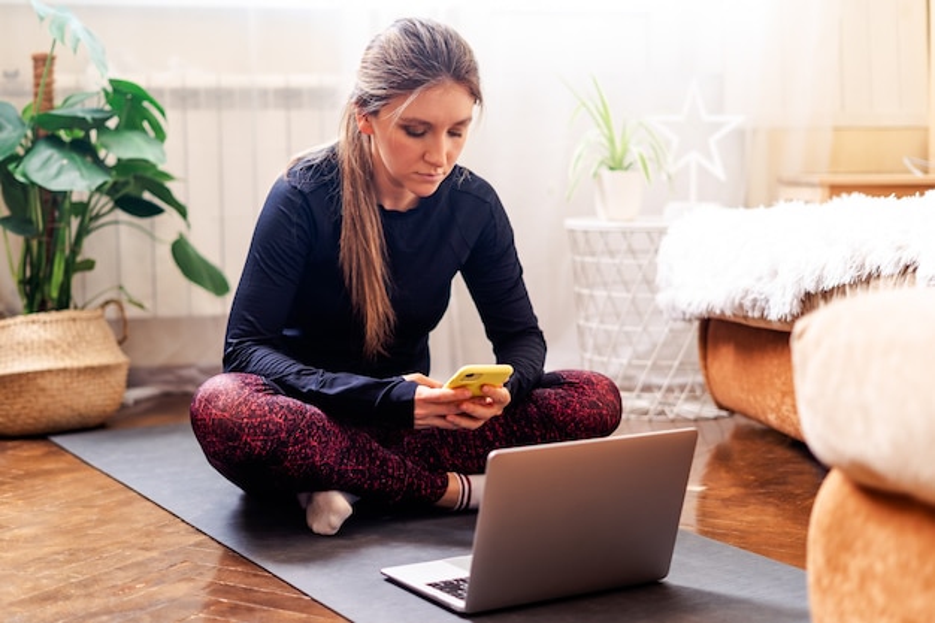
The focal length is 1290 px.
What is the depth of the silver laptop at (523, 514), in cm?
146.7
